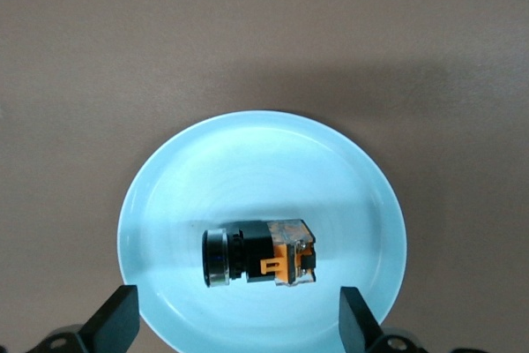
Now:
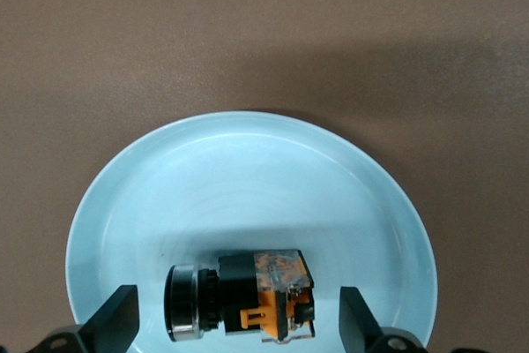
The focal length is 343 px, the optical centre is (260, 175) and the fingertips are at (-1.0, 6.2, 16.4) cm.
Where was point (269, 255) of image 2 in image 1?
[279, 223]
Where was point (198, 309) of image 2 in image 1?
[228, 261]
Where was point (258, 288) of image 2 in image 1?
[274, 243]
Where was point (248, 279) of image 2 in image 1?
[265, 238]
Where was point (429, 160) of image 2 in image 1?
[400, 149]
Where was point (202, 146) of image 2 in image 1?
[226, 137]
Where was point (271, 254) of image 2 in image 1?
[280, 223]
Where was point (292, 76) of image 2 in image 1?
[297, 84]
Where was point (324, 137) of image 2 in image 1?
[323, 131]
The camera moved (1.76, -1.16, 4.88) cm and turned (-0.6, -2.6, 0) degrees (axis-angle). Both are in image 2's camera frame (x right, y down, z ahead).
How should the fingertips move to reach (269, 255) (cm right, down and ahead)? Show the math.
Match in image 1: (279, 223)
Lens distortion: small
With the camera's turn undone = (279, 223) rotated by (0.6, 2.6, 0) degrees = (295, 220)
Shift in y = 220 − 255 = -35 px
Pixels from centre = 220 − 175 = 45 px
Depth = (focal length × move down − pixels from centre × move ahead) / shift = (343 × (-1.16) − 45 × 4.88) / (-35) = (-397.88 − 219.6) / (-35) = -617.48 / (-35) = 17.6 cm
Right of the camera = (x − centre x) × depth / focal length = (269 − 260) × 17.6 / 343 = 0.5 cm
Down from the camera = (y − centre y) × depth / focal length = (255 − 175) × 17.6 / 343 = 4.1 cm
From the fingertips = (right, down, depth) − fingertips = (0.5, 4.1, 17.6) − (-1.0, 6.2, 16.4) = (1.5, -2.1, 1.2) cm
Is that point where the fingertips would close? no
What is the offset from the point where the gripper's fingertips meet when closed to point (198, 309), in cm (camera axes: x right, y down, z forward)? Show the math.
Match in image 1: (228, 261)
Lens distortion: small
With the camera's turn undone = (228, 261) rotated by (0.6, 2.6, 0) degrees = (244, 257)
Shift in y = 257 − 309 = -52 px
Pixels from centre = 257 − 175 = 82 px
Depth = (focal length × move down − pixels from centre × move ahead) / shift = (343 × (-1.16) − 82 × 4.88) / (-52) = (-397.88 − 400.16) / (-52) = -798.04 / (-52) = 15.3 cm
Right of the camera = (x − centre x) × depth / focal length = (198 − 260) × 15.3 / 343 = -2.8 cm
Down from the camera = (y − centre y) × depth / focal length = (309 − 175) × 15.3 / 343 = 6.0 cm
From the fingertips = (right, down, depth) − fingertips = (-2.8, 6.0, 15.3) − (-1.0, 6.2, 16.4) = (-1.8, -0.2, -1.1) cm
Is that point where the fingertips would close? yes
